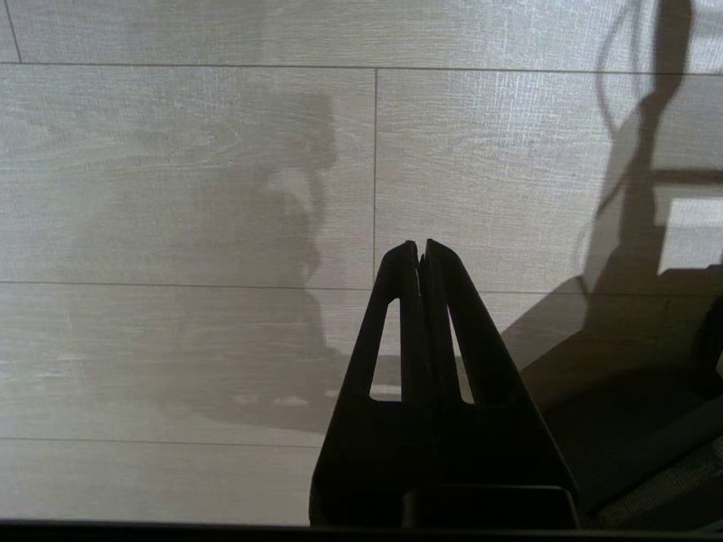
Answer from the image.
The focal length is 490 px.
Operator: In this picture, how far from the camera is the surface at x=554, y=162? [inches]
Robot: Roughly 16.2in.
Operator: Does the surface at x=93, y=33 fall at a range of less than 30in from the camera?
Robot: yes
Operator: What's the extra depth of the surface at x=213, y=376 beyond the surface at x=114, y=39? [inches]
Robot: By about 4.9in.
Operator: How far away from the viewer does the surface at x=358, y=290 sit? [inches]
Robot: Roughly 18.5in from the viewpoint.
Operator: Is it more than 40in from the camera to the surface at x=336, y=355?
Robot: no
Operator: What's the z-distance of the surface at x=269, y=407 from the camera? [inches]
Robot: Roughly 21.0in from the viewpoint.
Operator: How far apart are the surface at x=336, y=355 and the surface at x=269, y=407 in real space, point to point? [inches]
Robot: Roughly 4.0in in a straight line.
